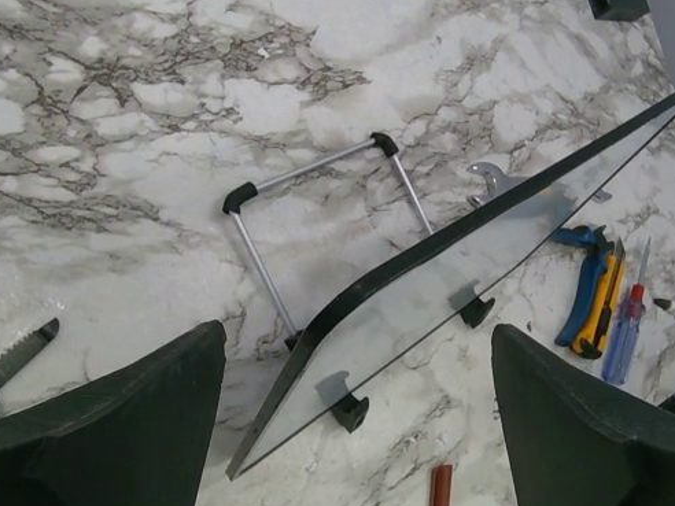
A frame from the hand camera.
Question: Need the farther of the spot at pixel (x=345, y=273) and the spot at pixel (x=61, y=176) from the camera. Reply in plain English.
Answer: Probably the spot at pixel (x=345, y=273).

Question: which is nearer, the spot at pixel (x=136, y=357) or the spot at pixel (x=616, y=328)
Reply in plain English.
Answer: The closer one is the spot at pixel (x=136, y=357).

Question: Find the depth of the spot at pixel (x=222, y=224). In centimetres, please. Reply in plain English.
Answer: It's about 34.8 centimetres away.

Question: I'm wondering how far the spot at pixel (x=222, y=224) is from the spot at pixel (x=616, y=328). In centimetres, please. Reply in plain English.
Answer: Roughly 41.7 centimetres in a straight line.

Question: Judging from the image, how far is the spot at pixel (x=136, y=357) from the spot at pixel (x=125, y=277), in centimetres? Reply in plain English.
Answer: I'd say 4.5 centimetres.

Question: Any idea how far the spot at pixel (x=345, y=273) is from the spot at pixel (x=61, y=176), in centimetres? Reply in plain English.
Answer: 18.5 centimetres

